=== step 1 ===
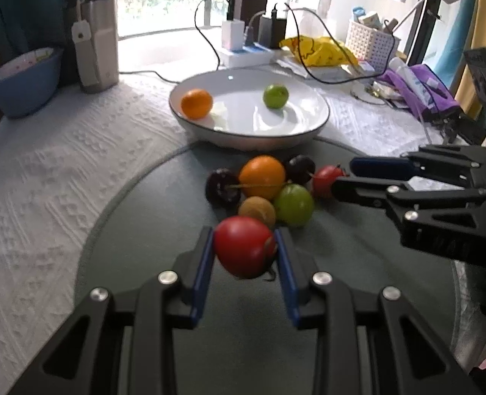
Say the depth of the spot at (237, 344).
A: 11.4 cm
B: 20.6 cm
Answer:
A
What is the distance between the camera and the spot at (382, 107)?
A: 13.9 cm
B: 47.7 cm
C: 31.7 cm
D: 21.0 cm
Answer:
C
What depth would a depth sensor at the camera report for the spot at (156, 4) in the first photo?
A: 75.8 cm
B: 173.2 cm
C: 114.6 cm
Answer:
C
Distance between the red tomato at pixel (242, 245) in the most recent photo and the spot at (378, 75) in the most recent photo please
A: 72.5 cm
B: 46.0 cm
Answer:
B
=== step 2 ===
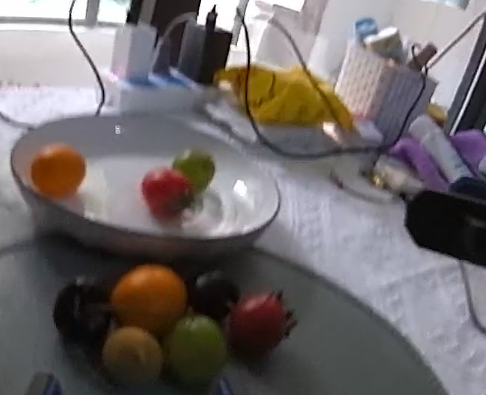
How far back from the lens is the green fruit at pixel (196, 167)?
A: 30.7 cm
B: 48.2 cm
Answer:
A
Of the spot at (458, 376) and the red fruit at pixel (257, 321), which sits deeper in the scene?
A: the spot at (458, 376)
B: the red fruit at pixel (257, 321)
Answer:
A
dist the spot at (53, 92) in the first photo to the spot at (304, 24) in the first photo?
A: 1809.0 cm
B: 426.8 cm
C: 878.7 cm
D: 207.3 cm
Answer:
D
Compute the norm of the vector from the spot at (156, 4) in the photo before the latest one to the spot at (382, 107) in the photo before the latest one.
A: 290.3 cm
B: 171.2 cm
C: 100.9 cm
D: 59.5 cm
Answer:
B
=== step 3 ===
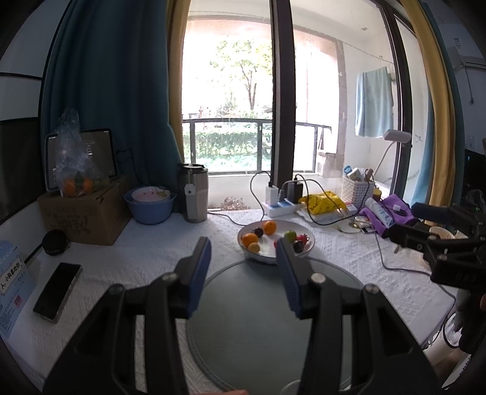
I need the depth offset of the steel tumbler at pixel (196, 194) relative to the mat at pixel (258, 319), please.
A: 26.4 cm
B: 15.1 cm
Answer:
A
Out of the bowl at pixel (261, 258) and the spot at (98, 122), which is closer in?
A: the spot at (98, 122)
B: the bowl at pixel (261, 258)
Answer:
B
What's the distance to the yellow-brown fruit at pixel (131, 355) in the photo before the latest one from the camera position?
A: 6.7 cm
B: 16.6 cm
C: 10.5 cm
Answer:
B
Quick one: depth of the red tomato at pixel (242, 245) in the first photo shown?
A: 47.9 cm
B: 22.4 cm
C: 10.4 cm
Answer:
C
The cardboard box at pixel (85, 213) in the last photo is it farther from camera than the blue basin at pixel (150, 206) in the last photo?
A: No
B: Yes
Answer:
A
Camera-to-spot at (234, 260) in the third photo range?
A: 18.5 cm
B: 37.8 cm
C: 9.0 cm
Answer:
B
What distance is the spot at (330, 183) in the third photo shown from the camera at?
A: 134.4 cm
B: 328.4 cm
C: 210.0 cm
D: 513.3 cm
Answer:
C
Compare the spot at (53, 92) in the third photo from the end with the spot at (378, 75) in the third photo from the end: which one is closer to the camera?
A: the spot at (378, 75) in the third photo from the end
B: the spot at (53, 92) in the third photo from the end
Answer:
B
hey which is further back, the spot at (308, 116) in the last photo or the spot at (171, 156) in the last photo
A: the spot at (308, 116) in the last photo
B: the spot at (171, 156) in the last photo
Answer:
A
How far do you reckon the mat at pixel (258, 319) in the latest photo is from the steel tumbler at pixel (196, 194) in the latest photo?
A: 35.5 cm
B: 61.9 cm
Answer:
A
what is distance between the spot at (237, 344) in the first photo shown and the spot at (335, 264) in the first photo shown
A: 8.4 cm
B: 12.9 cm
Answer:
A
